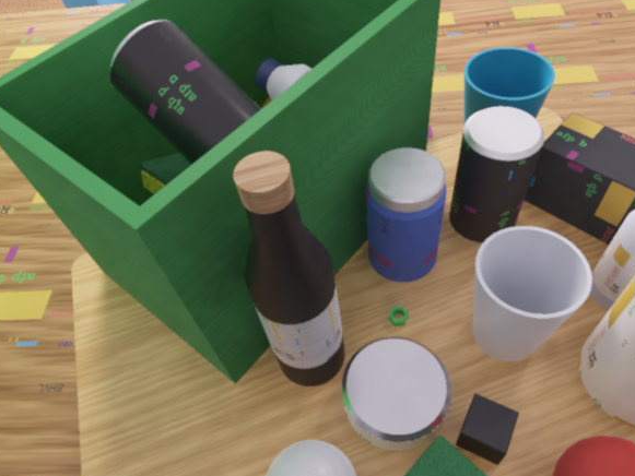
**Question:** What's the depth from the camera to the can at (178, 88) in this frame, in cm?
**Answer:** 34.2 cm

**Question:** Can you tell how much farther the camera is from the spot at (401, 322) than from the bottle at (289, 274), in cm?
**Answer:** 14.3 cm

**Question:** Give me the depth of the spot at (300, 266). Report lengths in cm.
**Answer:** 30.4 cm

